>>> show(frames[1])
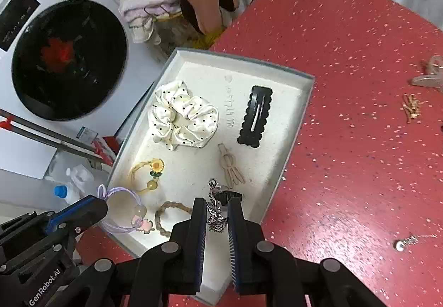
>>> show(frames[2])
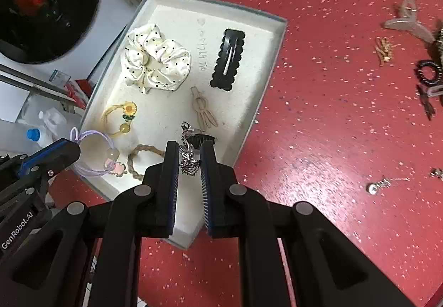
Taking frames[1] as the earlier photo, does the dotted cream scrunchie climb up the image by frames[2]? yes
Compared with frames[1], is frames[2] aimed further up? no
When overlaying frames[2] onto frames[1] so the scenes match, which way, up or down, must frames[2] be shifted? down
